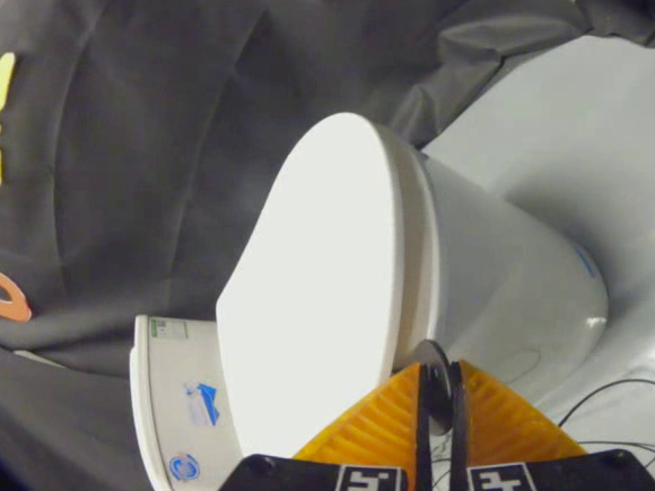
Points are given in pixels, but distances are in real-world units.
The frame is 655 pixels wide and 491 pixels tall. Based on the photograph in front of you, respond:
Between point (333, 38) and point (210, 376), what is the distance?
2.639 ft

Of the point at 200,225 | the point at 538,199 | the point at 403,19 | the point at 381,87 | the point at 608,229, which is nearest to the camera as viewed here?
the point at 608,229

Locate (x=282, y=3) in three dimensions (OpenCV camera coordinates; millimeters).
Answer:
(-152, -583, 623)

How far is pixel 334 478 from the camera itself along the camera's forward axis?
75mm

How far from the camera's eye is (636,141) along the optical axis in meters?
0.373

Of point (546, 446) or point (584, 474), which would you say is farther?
point (546, 446)

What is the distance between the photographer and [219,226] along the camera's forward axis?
1.030 meters

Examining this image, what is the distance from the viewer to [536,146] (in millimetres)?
543

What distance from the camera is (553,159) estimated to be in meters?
0.506

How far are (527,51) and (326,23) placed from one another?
45.8cm

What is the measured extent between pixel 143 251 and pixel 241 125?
0.509 metres

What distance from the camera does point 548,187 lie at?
505 millimetres

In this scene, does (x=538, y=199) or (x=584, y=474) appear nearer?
(x=584, y=474)

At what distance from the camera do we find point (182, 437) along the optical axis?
41.7 cm

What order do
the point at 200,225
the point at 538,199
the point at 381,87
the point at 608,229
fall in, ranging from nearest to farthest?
the point at 608,229
the point at 538,199
the point at 381,87
the point at 200,225

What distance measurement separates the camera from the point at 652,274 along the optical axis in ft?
1.064

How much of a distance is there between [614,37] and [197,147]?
964 millimetres

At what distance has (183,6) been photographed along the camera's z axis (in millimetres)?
566

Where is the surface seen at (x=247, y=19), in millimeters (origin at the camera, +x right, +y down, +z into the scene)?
(-226, -544, 640)

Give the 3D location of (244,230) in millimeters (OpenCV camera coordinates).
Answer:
(-252, -46, 1070)

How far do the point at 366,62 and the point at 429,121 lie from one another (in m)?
0.244

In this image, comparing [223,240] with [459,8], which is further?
[223,240]

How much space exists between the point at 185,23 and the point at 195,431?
852 millimetres
